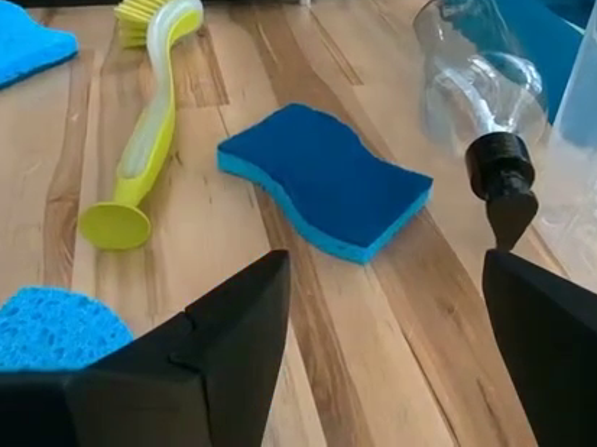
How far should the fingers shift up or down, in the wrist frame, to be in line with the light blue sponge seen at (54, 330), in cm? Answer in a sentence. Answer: In the tool frame, the up-or-down offset from the tool line to the light blue sponge seen at (54, 330) is 5.1 cm down.
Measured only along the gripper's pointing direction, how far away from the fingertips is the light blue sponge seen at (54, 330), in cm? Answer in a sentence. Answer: Ignoring sideways offset, the light blue sponge seen at (54, 330) is ahead of the fingertips along the gripper's axis by 4.2 cm.
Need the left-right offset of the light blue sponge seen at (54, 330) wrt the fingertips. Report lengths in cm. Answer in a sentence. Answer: The horizontal offset in the image from the tool tip to the light blue sponge seen at (54, 330) is 11.8 cm left.
